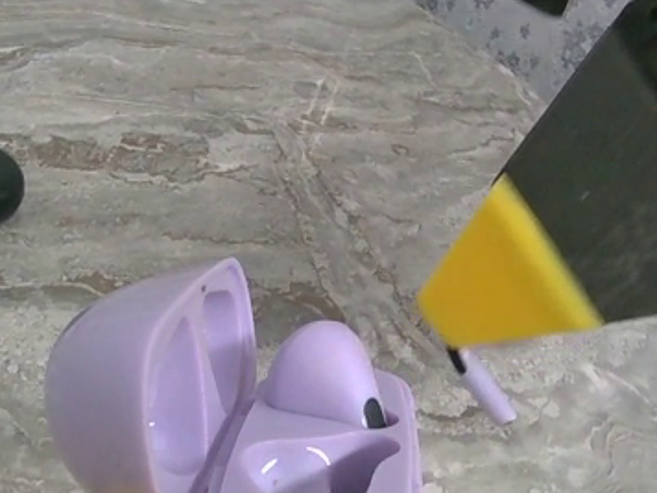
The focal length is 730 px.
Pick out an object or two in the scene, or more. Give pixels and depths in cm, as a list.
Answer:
- empty socket (325, 488): 7.4 cm

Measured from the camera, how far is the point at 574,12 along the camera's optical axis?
704mm

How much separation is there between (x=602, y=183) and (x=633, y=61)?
2.4cm

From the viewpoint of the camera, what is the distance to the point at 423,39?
0.659 m

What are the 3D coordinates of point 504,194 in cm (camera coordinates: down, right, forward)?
(-1.0, 3.5, 14.4)

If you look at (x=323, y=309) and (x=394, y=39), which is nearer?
(x=323, y=309)

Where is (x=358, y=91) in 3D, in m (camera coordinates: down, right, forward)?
(-0.112, 0.022, 0.536)

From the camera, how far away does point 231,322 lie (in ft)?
0.299

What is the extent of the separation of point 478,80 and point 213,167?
31.4 cm

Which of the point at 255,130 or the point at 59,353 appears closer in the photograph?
the point at 59,353

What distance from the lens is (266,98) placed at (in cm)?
48.1

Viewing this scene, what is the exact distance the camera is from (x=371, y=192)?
43.8 cm

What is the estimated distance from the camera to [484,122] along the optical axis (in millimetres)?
571

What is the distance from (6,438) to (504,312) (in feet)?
0.587

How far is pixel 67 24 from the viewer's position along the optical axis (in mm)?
463

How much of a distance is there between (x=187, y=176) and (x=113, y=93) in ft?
0.260

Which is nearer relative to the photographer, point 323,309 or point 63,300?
point 63,300

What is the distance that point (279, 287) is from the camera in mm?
347
